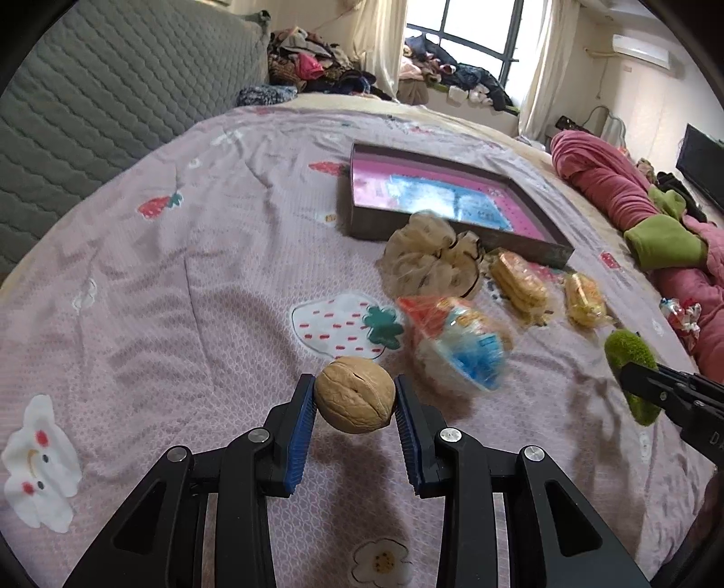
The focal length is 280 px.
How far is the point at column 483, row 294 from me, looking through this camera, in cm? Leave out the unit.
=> 23.5
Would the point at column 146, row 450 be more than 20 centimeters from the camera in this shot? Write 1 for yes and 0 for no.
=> 0
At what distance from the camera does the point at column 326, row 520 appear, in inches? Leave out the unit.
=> 4.0
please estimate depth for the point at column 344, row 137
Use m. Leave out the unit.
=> 0.483
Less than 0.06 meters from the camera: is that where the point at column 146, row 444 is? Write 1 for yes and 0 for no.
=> 0
